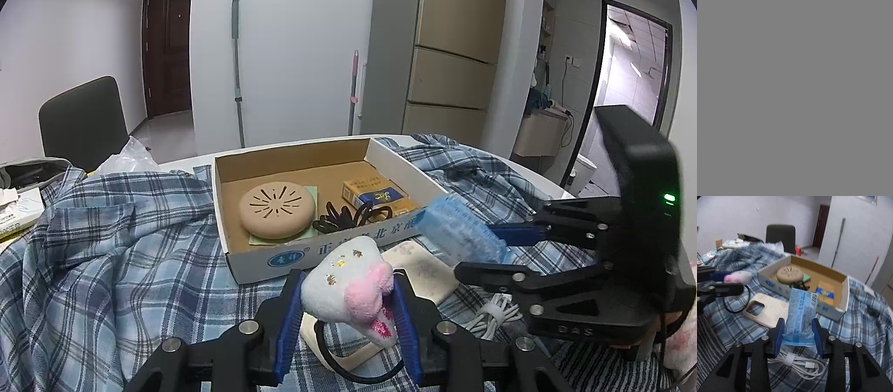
**Please tell me the depth of the blue tissue pack at (800, 315) as seen from the camera. Give it in cm. Roughly is fine. Tell me briefly.**
Close to 10cm.

**The spot at (785, 297) is how far from the camera (cm)? Roughly is fine. Tell me briefly.**
23cm from the camera.

**Check whether the distance from the camera to the spot at (756, 273) exceeds 20cm.**
yes

